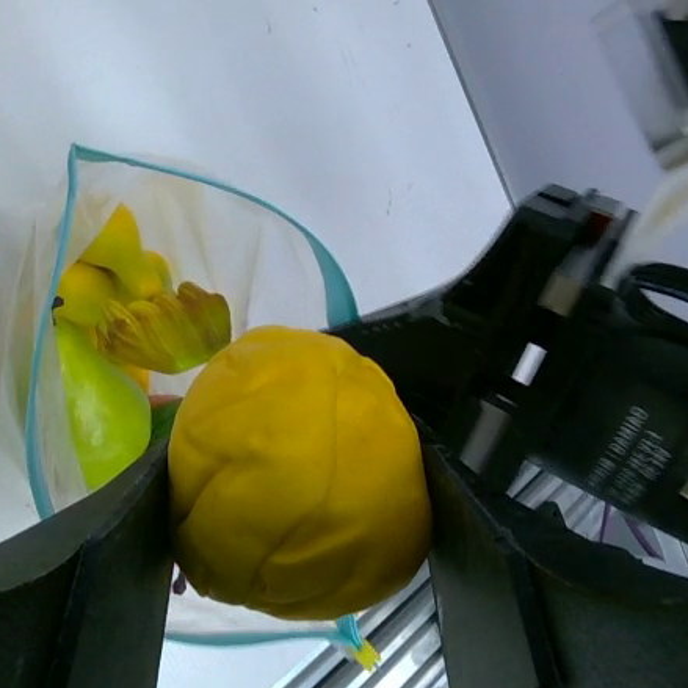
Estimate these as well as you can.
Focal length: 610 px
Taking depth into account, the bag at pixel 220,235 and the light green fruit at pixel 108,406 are 22.1 cm apart.
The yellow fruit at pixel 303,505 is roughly 5.3 cm across.
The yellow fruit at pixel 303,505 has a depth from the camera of 11.4 cm.
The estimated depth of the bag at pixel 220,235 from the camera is 46.7 cm.
